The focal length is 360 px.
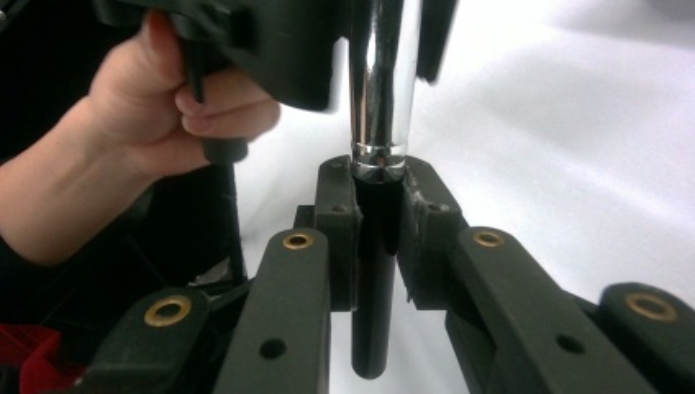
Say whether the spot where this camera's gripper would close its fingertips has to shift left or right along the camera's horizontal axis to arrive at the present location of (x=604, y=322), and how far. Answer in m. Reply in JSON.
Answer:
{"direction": "right", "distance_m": 0.036}

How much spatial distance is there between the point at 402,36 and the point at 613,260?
121 millimetres

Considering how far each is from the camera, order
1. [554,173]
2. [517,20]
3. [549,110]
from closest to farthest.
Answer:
[554,173] < [549,110] < [517,20]

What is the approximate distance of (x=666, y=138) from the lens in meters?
0.148

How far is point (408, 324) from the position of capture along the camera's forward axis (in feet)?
0.564

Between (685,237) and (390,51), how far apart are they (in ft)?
0.420

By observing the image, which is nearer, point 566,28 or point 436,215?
point 436,215

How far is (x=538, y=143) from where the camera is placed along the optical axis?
185 millimetres

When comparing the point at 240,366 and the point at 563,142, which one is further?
the point at 563,142

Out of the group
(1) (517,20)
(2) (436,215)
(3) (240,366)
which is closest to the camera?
(3) (240,366)

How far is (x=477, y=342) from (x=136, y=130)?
18.7cm

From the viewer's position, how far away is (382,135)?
0.293ft

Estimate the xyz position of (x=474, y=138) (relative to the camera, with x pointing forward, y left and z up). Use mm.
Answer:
(215, -77, 35)

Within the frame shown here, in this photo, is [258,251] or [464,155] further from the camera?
[258,251]

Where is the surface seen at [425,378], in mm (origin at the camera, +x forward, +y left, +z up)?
(152, -34, -78)

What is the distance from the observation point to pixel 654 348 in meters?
0.053

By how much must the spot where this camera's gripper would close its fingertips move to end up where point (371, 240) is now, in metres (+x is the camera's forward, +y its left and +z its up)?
(-0.014, 0.002, -0.006)

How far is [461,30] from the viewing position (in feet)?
0.962

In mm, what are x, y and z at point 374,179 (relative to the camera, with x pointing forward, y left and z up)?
(94, -7, 4)

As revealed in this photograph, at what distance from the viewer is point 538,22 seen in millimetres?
241

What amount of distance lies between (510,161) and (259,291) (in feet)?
0.552

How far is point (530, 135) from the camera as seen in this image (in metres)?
0.192

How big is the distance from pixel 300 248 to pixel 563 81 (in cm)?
19.7

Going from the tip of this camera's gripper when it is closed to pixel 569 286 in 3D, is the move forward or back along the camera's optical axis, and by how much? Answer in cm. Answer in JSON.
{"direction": "forward", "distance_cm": 2.6}

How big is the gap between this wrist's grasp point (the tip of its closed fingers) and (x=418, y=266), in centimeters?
3.1

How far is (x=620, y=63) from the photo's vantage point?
0.182 m

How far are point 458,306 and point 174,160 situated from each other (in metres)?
0.183
